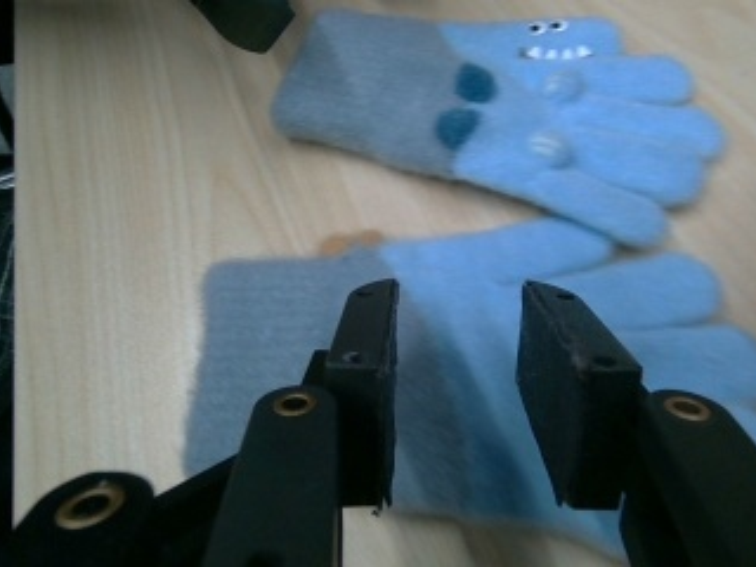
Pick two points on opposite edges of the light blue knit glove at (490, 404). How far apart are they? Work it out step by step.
Physical span ~ 7.6 cm
Edge pixels: (469, 518), (526, 223)
Span in pixels = sqrt((526 - 469)**2 + (518 - 223)**2) = 300 px
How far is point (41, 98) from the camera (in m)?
0.204
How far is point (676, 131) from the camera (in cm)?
15.1
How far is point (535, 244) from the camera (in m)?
0.137
